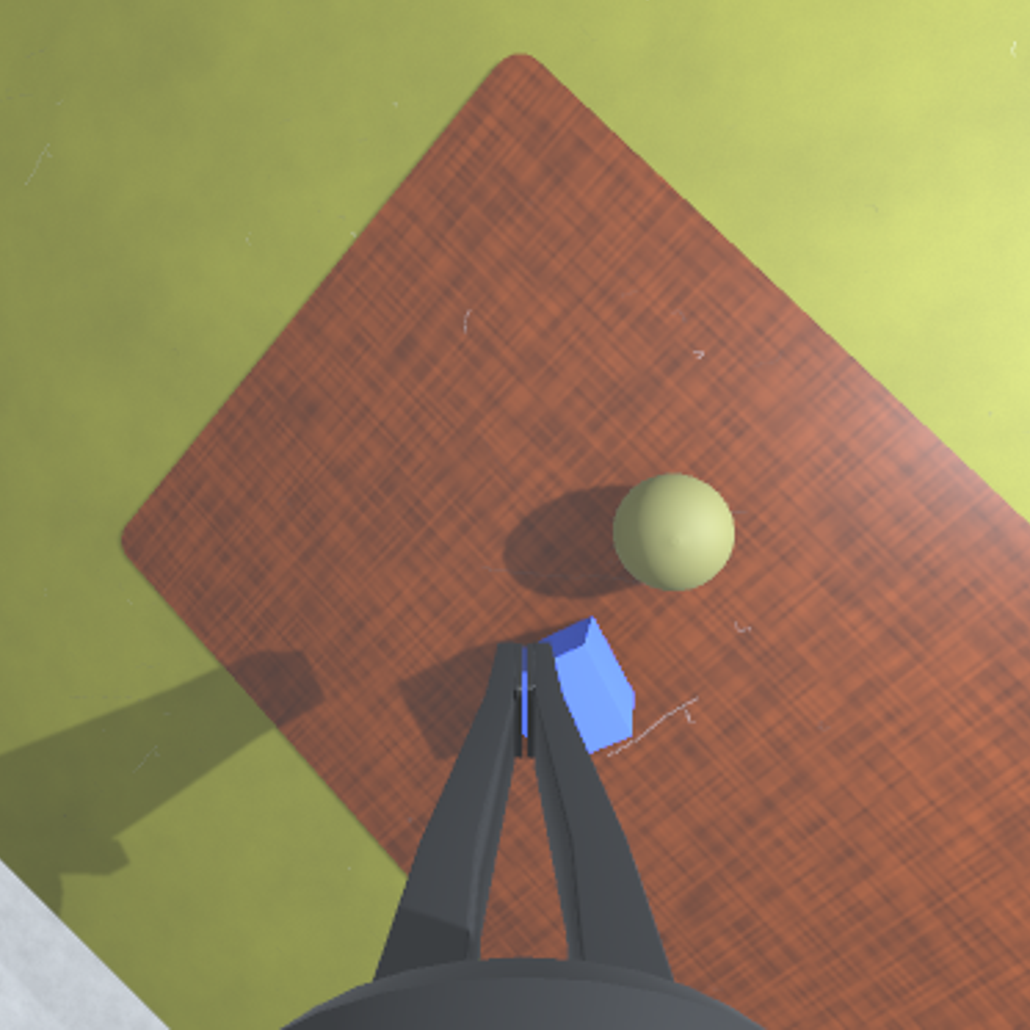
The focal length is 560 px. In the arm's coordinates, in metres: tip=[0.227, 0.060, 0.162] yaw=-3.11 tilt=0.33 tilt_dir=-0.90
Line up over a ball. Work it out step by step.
Ball: at (672, 531)
Where the gripper would land: (559, 607)
Gap right in the picture ≈ 0.040 m
Gap up in the picture ≈ 0.037 m
Picture right, in the arm's axes = (cos(yaw), sin(yaw)) = (cos(-3.11), sin(-3.11)) = (-1.000, -0.032)
Picture up, in the arm's axes = (-sin(yaw), cos(yaw)) = (0.032, -1.000)
Move = gap right · picture right + gap up · picture up = 0.040 · (-1.000, -0.032) + 0.037 · (0.032, -1.000) = (-0.039, -0.038) m
Goal = tip + move = (0.227, 0.060) + (-0.039, -0.038) = (0.188, 0.022) m
Distance to move = √((-0.039)² + (-0.038)²) = 0.054 m
Lined up to begin with (within 0.02 m)? 0.054 ≥ 0.02, so no
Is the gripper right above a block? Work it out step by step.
Block: at (589, 683)
Where the gripper would land: (559, 607)
Gap right in the picture ≈ 0.015 m
Gap up in the picture ≈ -0.016 m
Picture right, in the arm's axes = (cos(yaw), sin(yaw)) = (cos(-3.11), sin(-3.11)) = (-1.000, -0.032)
Picture up, in the arm's axes = (-sin(yaw), cos(yaw)) = (0.032, -1.000)
Move = gap right · picture right + gap up · picture up = 0.015 · (-1.000, -0.032) + (-0.016) · (0.032, -1.000) = (-0.016, 0.016) m
Goal = tip + move = (0.227, 0.060) + (-0.016, 0.016) = (0.211, 0.076) m
Distance to move = √((-0.016)² + 0.016²) = 0.023 m
Lined up (within 0.02 m)? 0.023 ≥ 0.02, so no
